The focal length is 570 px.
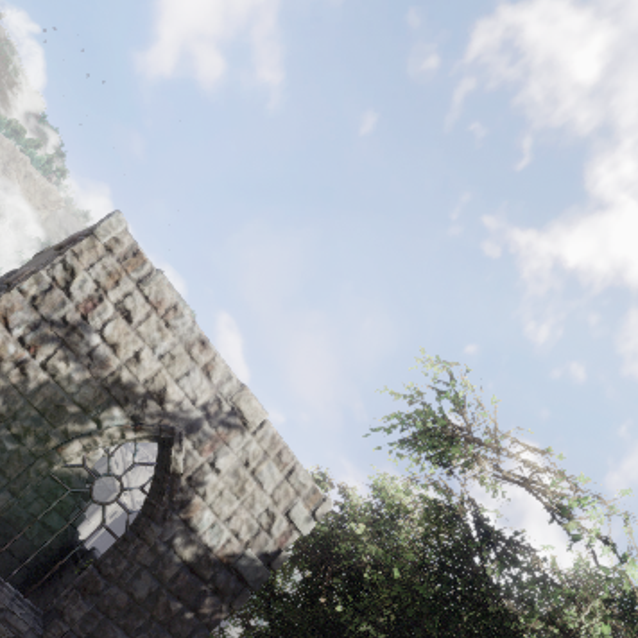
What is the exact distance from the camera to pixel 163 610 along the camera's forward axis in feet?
27.4

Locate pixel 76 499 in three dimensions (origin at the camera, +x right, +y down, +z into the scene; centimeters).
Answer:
(-567, 423, 1284)

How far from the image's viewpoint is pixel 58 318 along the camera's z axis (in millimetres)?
7515

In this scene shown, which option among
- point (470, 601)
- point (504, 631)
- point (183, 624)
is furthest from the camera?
point (183, 624)

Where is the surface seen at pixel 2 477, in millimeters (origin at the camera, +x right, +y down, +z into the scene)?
(-4108, 2077, 7149)

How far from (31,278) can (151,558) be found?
14.3 feet

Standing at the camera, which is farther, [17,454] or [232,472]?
[232,472]

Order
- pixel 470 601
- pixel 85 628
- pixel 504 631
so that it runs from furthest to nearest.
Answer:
1. pixel 85 628
2. pixel 470 601
3. pixel 504 631

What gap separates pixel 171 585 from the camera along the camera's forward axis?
331 inches

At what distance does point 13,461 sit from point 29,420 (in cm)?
56

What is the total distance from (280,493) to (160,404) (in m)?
2.66

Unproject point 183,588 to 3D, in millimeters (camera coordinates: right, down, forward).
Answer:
(-2123, 4216, 8521)

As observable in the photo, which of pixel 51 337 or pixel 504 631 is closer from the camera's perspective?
pixel 504 631

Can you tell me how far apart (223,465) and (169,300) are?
271 cm

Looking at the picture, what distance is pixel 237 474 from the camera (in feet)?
29.5

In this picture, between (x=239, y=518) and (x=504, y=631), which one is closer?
(x=504, y=631)

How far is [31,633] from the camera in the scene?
7.31m

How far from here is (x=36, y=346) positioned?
7.37m

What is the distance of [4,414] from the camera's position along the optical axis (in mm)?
7160

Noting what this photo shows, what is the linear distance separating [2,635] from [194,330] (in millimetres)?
4815

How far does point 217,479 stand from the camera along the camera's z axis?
881 cm

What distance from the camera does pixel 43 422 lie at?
742 centimetres

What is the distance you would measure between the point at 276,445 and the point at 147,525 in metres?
2.38
